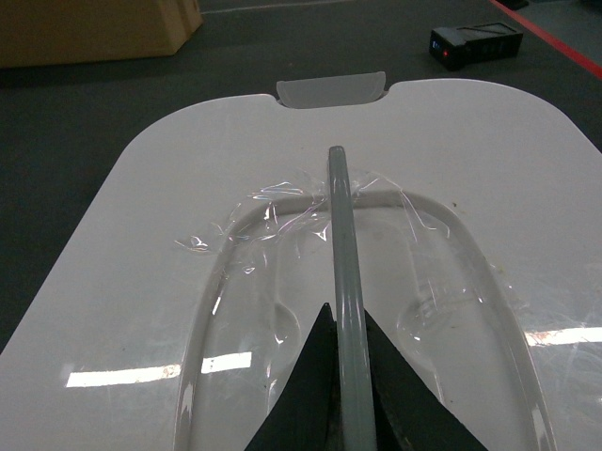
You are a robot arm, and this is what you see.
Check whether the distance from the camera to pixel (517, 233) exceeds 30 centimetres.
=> no
